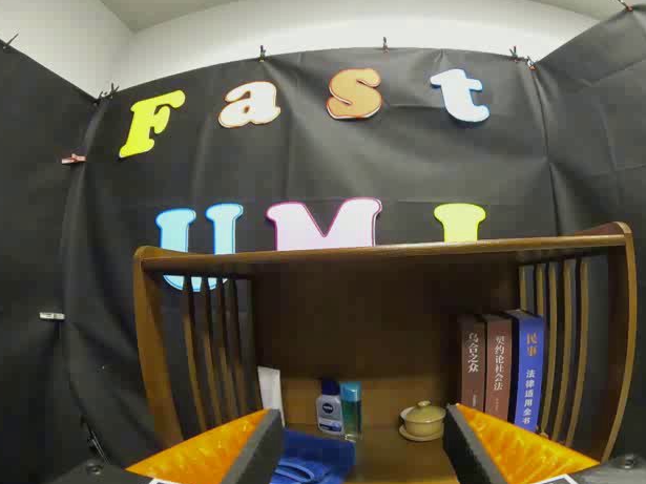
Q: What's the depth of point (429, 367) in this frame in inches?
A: 23.7 in
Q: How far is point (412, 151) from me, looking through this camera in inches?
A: 42.1 in
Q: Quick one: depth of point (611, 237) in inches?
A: 10.2 in
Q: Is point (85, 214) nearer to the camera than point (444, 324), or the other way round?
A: point (444, 324)
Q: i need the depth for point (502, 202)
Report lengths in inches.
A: 38.8 in
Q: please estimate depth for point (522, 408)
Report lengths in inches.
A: 15.4 in
